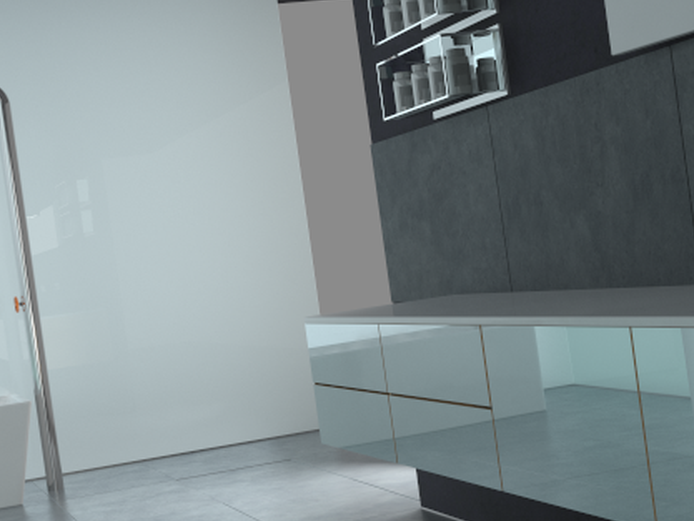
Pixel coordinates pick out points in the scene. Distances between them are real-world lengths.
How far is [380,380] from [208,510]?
2.98 meters

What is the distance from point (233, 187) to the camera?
1120 cm

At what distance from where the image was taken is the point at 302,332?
446 inches

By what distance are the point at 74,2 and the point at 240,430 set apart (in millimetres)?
3422

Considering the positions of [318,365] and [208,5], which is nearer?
[318,365]

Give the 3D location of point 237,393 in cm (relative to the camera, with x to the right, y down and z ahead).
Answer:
(-83, 101, 1114)

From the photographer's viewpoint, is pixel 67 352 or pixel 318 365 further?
pixel 67 352

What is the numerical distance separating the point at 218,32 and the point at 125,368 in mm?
2638

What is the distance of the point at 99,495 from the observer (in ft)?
31.0

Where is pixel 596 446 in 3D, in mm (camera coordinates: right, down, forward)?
(679, 508, 4041)

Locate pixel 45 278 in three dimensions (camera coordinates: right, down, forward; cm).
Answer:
(-220, 13, 1071)

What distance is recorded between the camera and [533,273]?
5907 millimetres

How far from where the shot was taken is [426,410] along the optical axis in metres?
5.20

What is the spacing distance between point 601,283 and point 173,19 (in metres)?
6.41

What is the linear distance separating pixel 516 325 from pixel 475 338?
32 cm

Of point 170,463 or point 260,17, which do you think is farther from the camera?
point 260,17

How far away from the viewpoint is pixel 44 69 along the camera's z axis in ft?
35.3

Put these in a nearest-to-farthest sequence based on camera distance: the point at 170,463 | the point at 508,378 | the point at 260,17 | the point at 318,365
the point at 508,378, the point at 318,365, the point at 170,463, the point at 260,17

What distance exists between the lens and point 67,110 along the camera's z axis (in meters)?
10.8

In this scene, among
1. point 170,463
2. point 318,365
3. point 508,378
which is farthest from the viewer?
point 170,463

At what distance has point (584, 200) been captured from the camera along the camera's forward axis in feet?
17.8

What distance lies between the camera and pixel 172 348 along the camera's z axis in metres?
11.0

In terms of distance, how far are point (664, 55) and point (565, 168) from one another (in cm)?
83
